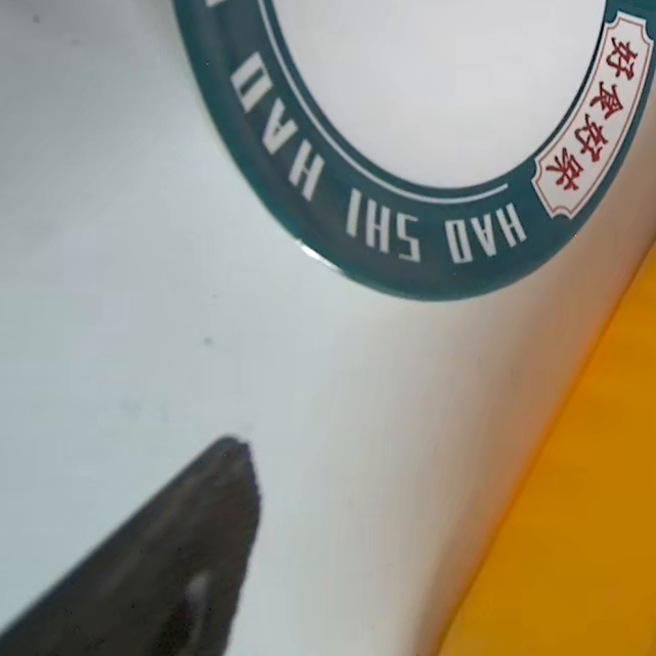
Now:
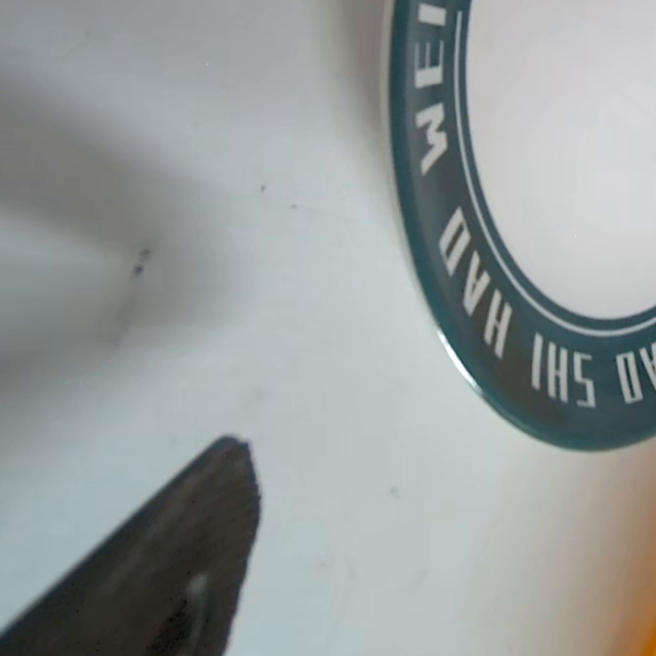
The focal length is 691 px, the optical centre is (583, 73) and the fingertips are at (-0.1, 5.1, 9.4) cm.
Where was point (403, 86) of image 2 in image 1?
out of view
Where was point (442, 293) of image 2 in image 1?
[239, 130]
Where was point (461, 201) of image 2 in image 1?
[259, 47]
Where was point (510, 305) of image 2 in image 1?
[321, 156]
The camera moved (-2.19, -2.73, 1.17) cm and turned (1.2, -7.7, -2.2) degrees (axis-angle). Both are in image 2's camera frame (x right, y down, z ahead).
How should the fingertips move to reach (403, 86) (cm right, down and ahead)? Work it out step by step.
In image 1: out of view, so can't triangulate
Depth ≈ 11.5 cm
Right of the camera = (x - centre x) × depth / focal length = (403 - 583) × 11.5 / 691 = -3.0 cm
Down from the camera = (y - centre y) × depth / focal length = (86 - 73) × 11.5 / 691 = 0.2 cm
From the fingertips = (right, down, depth) - fingertips = (-3.0, 0.2, 11.5) - (-0.1, 5.1, 9.4) = (-2.9, -4.9, 2.1) cm
If I closed now, would that point be between the fingertips? no
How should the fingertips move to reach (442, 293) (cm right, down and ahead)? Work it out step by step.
In image 1: (239, 130)
Lens distortion: small
Corrected for the turn = (239, 130) rotated by (-1.2, 7.7, 2.2) degrees = (346, 130)
Disparity in y = 130 - 293 = -163 px
Pixels from centre = 130 - 73 = 57 px
Depth = (focal length × move down - pixels from centre × move ahead) / disparity = (691 × (-2.73) - 57 × 1.17) / (-163) = (-1886.43 - 66.69) / (-163) = -1953.12 / (-163) = 12.0 cm
Right of the camera ≈ -2.5 cm
Down from the camera ≈ 3.6 cm
From the fingertips = (right, down, depth) - fingertips = (-2.5, 3.6, 12.0) - (-0.1, 5.1, 9.4) = (-2.4, -1.5, 2.6) cm
If I closed now, would that point be between the fingertips? no
